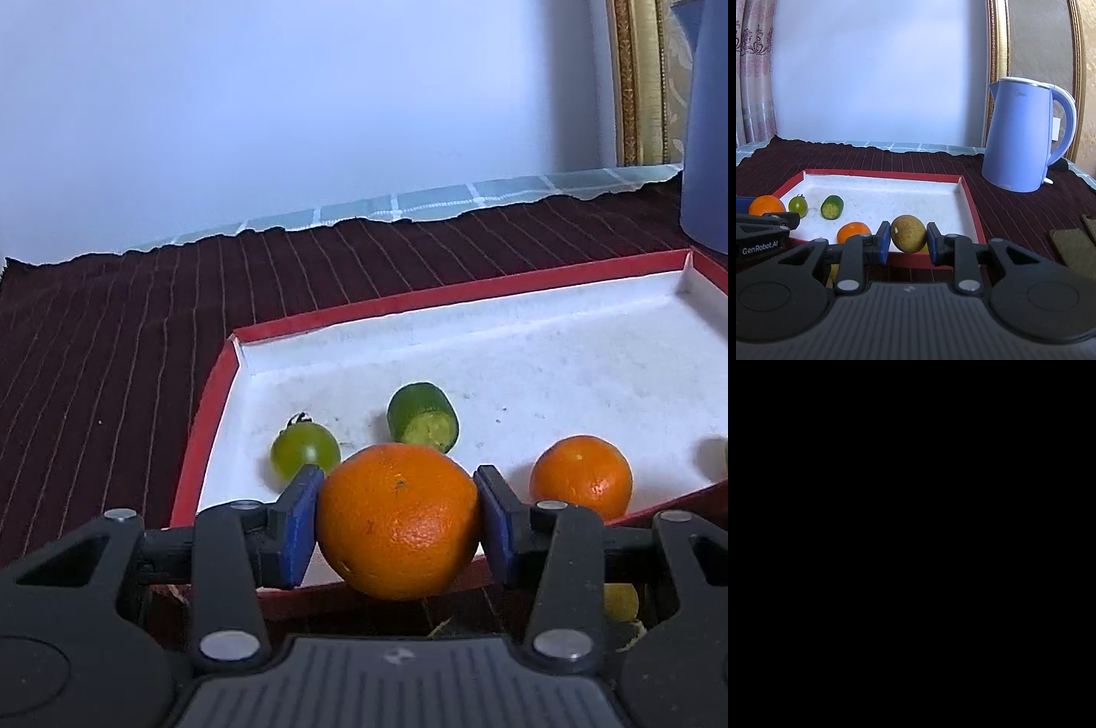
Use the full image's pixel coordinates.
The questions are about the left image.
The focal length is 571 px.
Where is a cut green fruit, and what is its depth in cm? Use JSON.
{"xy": [422, 417], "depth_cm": 26.7}
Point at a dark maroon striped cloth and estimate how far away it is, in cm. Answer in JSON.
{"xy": [62, 354], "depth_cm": 43.6}
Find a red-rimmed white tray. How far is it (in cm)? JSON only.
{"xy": [555, 299], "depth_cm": 36.2}
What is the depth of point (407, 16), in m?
0.76
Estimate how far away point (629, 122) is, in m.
0.71
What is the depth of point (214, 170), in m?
0.90
